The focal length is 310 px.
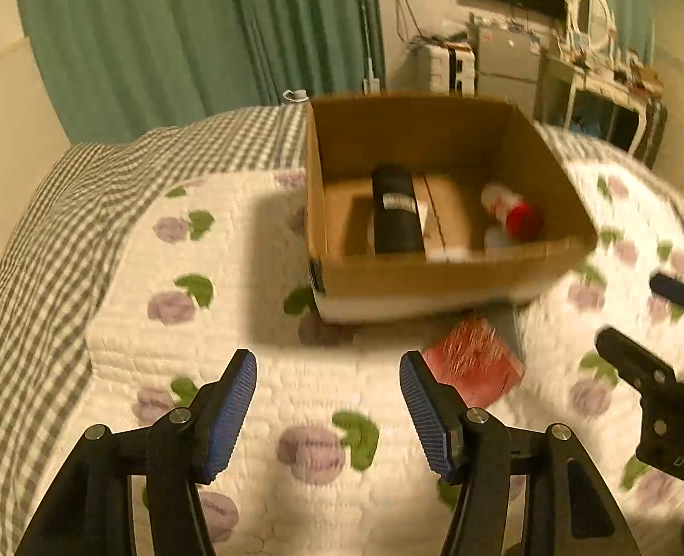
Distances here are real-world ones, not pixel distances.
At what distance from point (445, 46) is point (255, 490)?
1.856m

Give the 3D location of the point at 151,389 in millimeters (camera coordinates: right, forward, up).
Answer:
(-156, 204, -92)

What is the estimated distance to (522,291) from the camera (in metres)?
0.214

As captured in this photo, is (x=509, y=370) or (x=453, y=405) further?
(x=509, y=370)

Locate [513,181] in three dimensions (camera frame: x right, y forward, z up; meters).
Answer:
(0.188, 0.284, 0.105)

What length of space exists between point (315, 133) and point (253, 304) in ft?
0.552

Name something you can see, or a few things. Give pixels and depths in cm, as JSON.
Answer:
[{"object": "open cardboard box", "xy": [443, 281], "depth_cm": 18.2}, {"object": "red cap", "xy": [512, 212], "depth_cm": 24.4}, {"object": "red patterned case", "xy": [472, 361], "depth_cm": 20.6}, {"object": "grey checked blanket", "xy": [65, 217], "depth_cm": 27.6}, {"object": "black cylinder", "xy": [395, 212], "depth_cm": 24.8}, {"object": "floral white quilt", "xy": [249, 286], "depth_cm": 27.4}]

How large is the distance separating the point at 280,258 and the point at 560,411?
0.296 metres

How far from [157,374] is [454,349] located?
0.239 metres

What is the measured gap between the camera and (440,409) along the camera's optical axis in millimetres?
80

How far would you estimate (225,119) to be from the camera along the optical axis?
1.603 feet

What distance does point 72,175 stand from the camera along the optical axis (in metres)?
0.497

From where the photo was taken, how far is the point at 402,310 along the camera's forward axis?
0.216 meters

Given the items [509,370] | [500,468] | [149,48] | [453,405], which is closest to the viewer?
[500,468]

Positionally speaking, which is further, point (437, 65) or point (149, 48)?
point (437, 65)

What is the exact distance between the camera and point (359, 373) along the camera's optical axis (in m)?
0.229

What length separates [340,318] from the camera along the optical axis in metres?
0.228

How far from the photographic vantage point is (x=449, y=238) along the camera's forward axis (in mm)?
296
